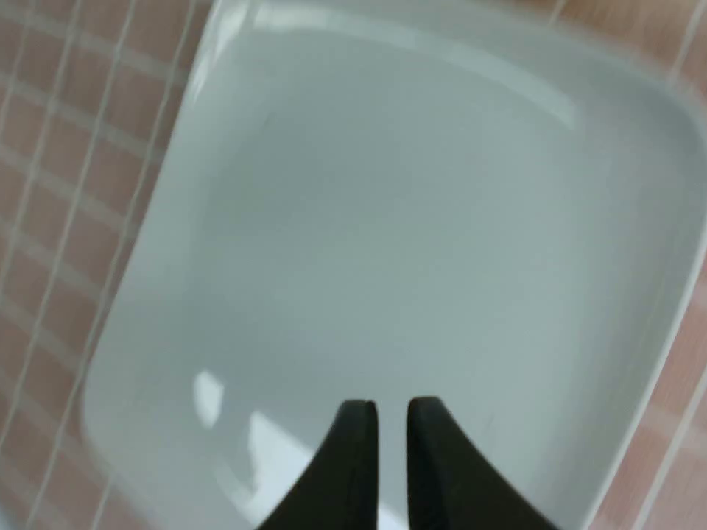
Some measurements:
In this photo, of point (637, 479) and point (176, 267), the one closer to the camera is point (637, 479).
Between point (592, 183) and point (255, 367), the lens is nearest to point (592, 183).
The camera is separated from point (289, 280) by 12.1 inches.
